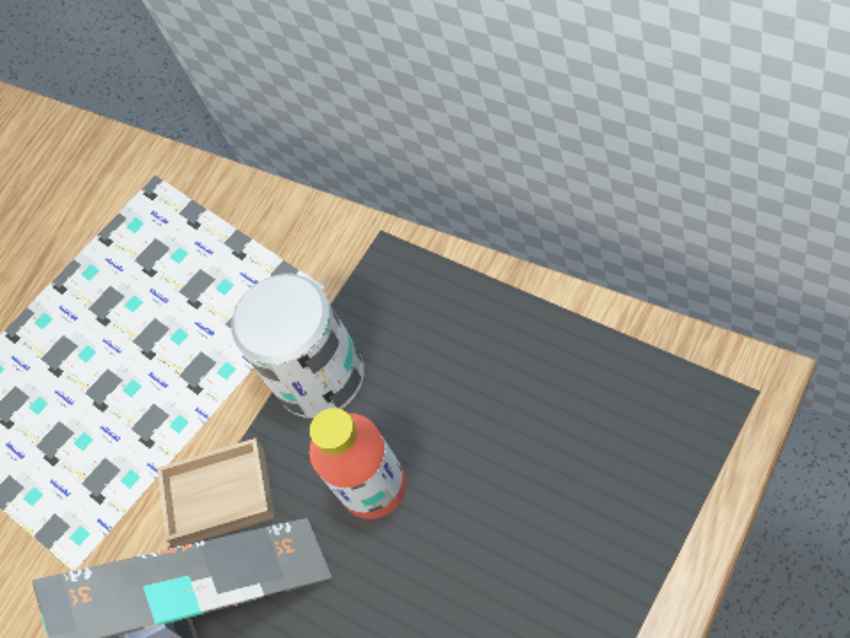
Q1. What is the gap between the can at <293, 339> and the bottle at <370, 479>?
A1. 4.4 cm

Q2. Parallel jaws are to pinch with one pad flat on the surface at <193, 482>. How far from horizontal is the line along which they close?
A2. 90°

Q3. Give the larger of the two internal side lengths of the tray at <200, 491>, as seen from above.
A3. 7.3 cm

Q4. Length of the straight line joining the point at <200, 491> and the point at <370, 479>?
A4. 16.8 cm

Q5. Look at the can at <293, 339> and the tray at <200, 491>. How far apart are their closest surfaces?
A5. 3.4 cm

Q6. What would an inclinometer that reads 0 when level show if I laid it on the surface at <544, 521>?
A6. 0°

